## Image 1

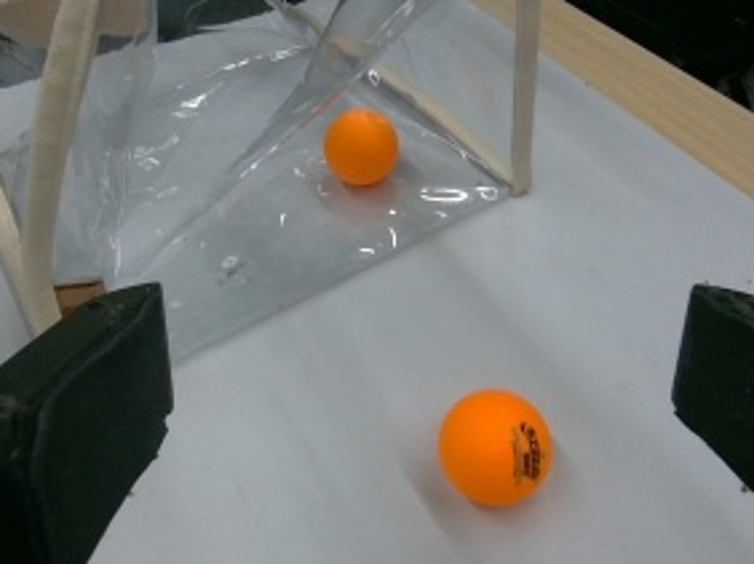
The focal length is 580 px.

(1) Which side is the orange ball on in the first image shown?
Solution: right
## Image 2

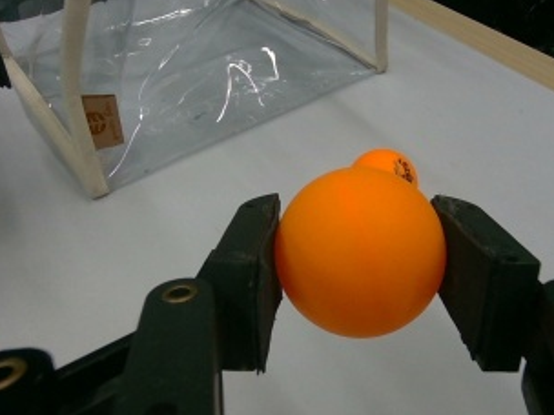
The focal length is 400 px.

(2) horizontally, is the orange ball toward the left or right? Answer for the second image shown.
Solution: right
